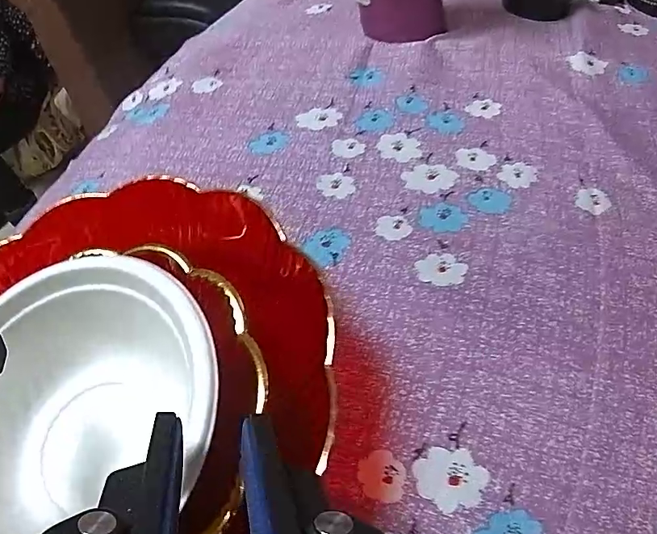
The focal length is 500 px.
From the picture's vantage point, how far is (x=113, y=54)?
1.190 meters

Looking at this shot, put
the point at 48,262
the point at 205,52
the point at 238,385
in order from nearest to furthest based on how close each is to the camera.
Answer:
the point at 238,385
the point at 48,262
the point at 205,52

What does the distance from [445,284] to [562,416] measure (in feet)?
0.235

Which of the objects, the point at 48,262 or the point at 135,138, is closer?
the point at 48,262

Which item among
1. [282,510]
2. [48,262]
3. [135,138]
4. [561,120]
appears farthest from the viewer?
[135,138]

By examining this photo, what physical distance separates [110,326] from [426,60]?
25.1cm

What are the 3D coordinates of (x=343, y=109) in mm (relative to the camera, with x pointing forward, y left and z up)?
(288, -12, 94)

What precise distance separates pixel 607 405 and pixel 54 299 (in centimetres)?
21.8

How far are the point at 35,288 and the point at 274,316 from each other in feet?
0.323

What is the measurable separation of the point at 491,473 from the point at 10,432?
7.18 inches

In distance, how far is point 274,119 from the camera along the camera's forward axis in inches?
11.50

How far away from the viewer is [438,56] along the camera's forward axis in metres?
0.302

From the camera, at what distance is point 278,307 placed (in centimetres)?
16.4

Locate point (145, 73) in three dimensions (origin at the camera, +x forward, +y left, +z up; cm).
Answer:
(131.0, 50.8, 58.1)

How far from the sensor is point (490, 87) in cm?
27.7

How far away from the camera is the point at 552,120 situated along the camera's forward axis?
0.251 metres

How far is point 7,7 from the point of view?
1.134 m

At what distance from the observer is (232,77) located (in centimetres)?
32.9

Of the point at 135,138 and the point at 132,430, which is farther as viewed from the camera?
the point at 135,138

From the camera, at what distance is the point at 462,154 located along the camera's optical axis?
24.7cm

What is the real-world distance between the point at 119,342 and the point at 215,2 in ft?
4.012

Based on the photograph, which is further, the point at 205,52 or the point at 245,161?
the point at 205,52

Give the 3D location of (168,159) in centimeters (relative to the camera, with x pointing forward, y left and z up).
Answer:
(28.4, 9.5, 6.6)
